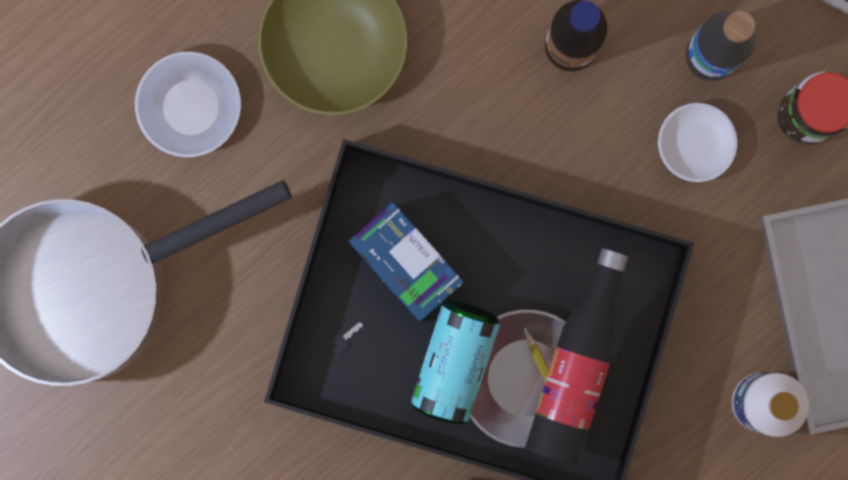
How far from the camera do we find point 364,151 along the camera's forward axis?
248.2 centimetres

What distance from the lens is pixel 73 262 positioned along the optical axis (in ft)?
8.25

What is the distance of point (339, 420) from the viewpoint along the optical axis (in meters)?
2.44

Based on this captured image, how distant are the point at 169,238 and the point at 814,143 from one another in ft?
2.37

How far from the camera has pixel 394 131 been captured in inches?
99.40

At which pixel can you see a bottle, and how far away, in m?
[721, 45], 2.355 m

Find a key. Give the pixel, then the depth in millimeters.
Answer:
(342, 339), 2508 millimeters

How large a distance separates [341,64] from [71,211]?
0.34 m

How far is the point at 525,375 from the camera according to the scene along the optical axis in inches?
98.61

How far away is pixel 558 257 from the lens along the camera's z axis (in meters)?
2.52

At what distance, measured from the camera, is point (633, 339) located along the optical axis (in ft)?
8.24

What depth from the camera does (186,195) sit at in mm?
2522

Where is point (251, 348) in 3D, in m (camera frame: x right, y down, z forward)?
(-0.193, 0.122, 2.514)

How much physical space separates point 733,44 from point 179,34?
0.63 m

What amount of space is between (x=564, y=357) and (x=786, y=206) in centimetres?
32.6

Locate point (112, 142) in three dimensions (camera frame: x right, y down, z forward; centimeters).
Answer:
(-35.1, -11.0, 252.5)
